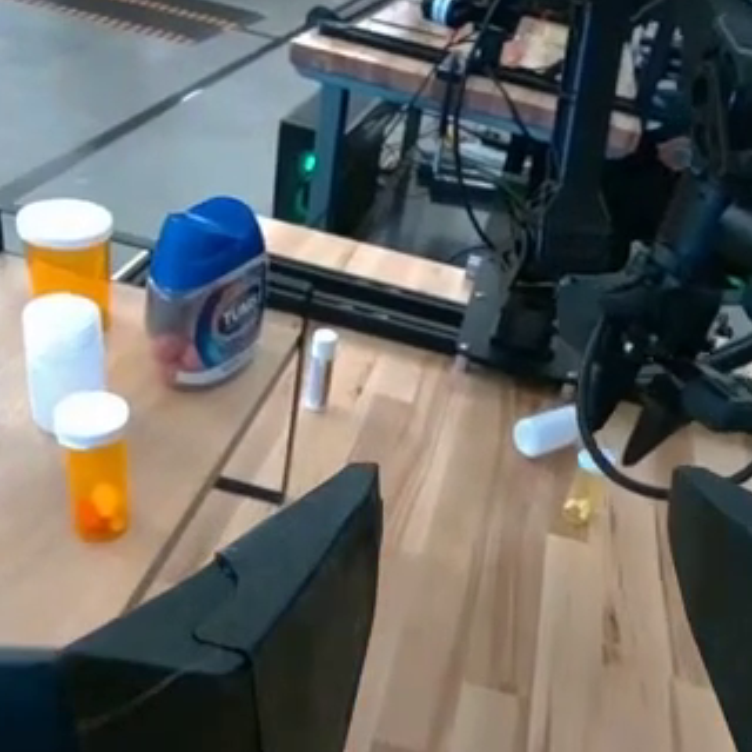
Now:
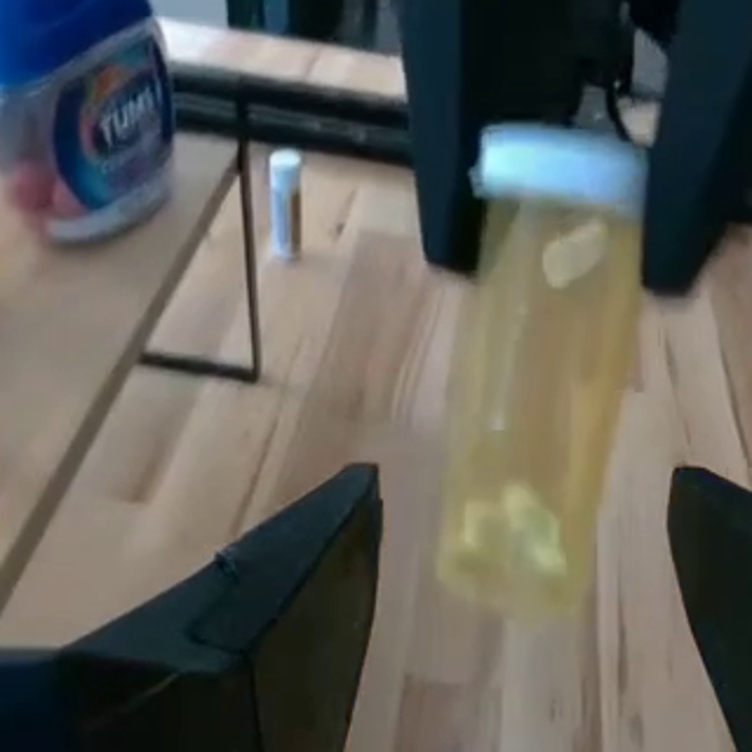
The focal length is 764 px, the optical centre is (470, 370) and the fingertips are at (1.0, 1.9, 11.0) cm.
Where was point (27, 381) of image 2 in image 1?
[153, 473]
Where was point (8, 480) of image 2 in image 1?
[142, 534]
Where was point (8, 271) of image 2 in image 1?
[146, 401]
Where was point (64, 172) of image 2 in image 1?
[197, 343]
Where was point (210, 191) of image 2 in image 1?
[280, 360]
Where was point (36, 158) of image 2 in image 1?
[181, 332]
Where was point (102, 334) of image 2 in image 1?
[203, 449]
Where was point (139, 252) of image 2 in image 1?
[231, 396]
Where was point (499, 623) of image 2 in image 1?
[454, 696]
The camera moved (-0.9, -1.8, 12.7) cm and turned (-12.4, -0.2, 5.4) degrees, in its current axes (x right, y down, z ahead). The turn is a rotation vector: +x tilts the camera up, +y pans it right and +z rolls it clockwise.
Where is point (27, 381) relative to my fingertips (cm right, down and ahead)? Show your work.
Match in image 1: (153, 473)
Lens distortion: small
Without the rotation = (153, 473) rotated by (12.4, 0.2, -5.4) degrees = (162, 336)
Parallax in x = 162 - 27 = 135 px
Pixels from centre = 162 - 470 = -308 px
Depth = (focal length × move right - pixels from centre × move ahead) / parallax = (764 × (-0.9) - (-308) × 12.7) / 135 = (-687.6 - (-3911.6)) / 135 = 3224 / 135 = 23.9 cm
Right of the camera ≈ -14.0 cm
Down from the camera ≈ 0.4 cm
From the fingertips = (right, down, depth) - fingertips = (-14.0, 0.4, 23.9) - (1.0, 1.9, 11.0) = (-15.0, -1.5, 12.9) cm
Between the fingers? no
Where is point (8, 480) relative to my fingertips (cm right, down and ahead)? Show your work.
Match in image 1: (142, 534)
Lens distortion: small
Without the rotation = (142, 534) rotated by (12.4, 0.2, -5.4) degrees = (162, 395)
Parallax in x = 162 - 8 = 154 px
Pixels from centre = 162 - 470 = -308 px
Depth = (focal length × move right - pixels from centre × move ahead) / parallax = (764 × (-0.9) - (-308) × 12.7) / 154 = (-687.6 - (-3911.6)) / 154 = 3224 / 154 = 20.9 cm
Right of the camera ≈ -12.8 cm
Down from the camera ≈ 3.0 cm
From the fingertips = (right, down, depth) - fingertips = (-12.8, 3.0, 20.9) - (1.0, 1.9, 11.0) = (-13.8, 1.1, 9.9) cm
Between the fingers? no
